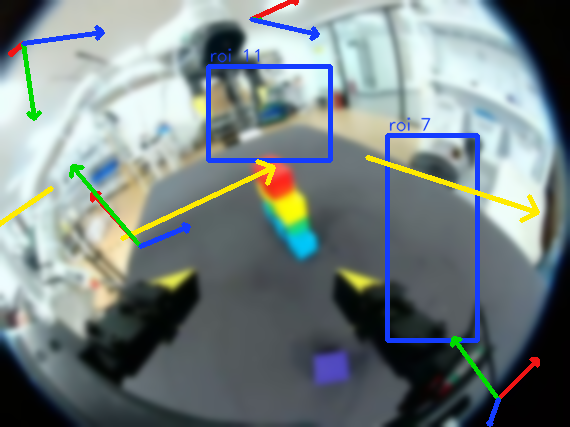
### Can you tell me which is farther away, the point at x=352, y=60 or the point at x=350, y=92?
point at x=350, y=92

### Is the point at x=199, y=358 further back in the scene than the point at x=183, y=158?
no

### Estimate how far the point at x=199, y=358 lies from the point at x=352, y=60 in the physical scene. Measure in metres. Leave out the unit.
4.73

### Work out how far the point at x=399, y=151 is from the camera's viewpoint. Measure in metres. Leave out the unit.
1.90

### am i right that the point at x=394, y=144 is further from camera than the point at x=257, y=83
yes

